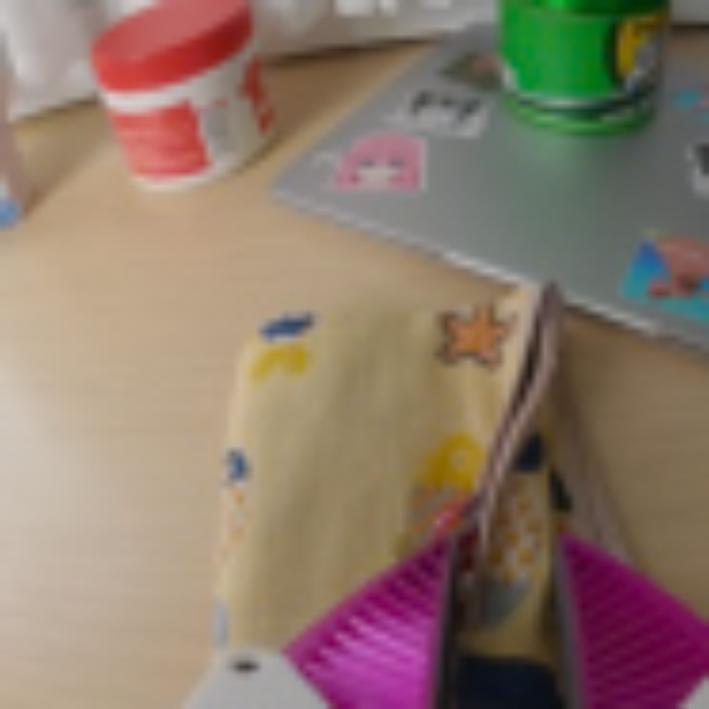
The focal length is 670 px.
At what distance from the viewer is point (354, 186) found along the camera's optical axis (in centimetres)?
32.0

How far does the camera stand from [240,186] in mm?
363

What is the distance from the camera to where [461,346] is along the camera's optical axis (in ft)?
0.738

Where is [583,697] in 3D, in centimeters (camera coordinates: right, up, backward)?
(3.3, -5.5, -9.1)

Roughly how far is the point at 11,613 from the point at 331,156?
268 mm

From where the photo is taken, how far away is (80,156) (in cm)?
42.7

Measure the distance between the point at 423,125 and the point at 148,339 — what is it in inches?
7.11

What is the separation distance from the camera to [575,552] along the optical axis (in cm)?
13.8

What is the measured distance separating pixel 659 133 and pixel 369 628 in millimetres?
298

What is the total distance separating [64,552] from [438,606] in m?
0.175

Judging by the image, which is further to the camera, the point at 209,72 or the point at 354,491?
the point at 209,72

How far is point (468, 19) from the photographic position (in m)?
0.419

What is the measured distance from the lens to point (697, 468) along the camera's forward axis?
0.690 ft

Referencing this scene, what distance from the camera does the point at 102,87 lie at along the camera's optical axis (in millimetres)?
332

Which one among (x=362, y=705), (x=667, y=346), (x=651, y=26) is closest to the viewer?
(x=362, y=705)

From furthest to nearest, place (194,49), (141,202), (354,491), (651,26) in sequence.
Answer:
(141,202), (194,49), (651,26), (354,491)

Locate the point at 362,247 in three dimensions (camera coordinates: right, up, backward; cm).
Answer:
(0.3, 5.0, -31.4)

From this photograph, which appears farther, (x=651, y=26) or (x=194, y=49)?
(x=194, y=49)

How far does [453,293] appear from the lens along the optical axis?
0.285 metres

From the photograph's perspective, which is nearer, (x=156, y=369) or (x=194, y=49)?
(x=156, y=369)

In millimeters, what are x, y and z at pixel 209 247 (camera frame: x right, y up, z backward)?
(-76, 53, -335)

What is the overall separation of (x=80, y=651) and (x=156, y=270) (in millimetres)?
192

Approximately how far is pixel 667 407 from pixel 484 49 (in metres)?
0.271
